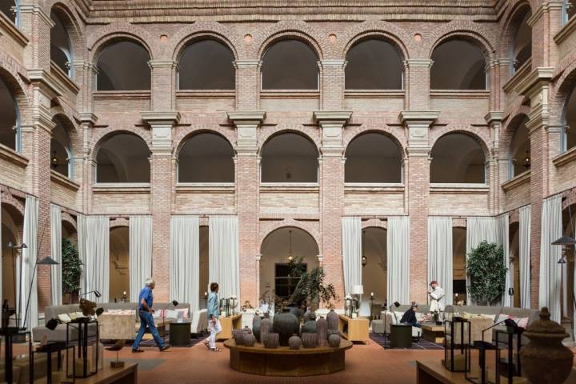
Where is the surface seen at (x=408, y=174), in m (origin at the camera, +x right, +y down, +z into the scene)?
(3.99, -0.57, 21.09)

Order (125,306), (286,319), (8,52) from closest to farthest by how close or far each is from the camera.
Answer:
(286,319) < (8,52) < (125,306)

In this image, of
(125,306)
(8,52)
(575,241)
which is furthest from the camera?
(125,306)

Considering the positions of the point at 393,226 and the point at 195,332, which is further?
the point at 393,226

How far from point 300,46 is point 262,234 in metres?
8.02

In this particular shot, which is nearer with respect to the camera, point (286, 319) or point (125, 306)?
point (286, 319)

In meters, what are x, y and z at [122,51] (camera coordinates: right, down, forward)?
(-6.25, -5.31, 24.09)

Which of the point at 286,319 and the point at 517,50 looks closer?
the point at 286,319

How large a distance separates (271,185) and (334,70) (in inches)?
171

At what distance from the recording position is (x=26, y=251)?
54.3ft

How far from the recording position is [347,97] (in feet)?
70.6

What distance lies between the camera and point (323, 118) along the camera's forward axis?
20969 millimetres

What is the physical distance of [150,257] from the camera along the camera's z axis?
2112 cm

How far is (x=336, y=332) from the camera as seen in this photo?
1179cm

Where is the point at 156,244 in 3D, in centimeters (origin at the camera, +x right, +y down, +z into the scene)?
(-436, 174, 2112)

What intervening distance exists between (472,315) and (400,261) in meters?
4.22

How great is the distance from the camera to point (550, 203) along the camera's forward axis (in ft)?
53.8

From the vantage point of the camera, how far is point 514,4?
19.5m

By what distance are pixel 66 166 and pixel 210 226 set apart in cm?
891

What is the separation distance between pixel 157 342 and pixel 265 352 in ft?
13.5

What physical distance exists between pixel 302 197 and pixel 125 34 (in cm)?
822

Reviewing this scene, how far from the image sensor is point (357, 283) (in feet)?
68.2

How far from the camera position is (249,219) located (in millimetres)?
21016
